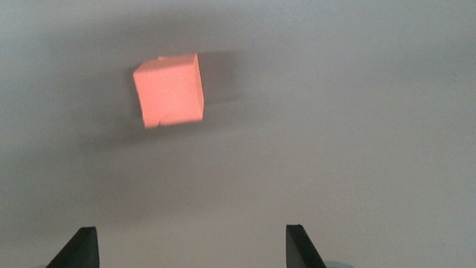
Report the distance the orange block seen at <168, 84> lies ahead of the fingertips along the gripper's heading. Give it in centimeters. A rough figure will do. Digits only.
17
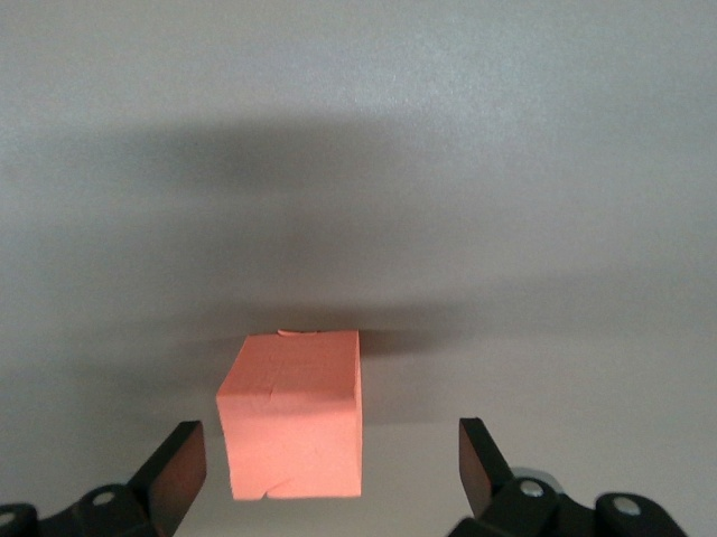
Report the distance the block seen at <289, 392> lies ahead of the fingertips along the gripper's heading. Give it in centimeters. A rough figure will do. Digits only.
3
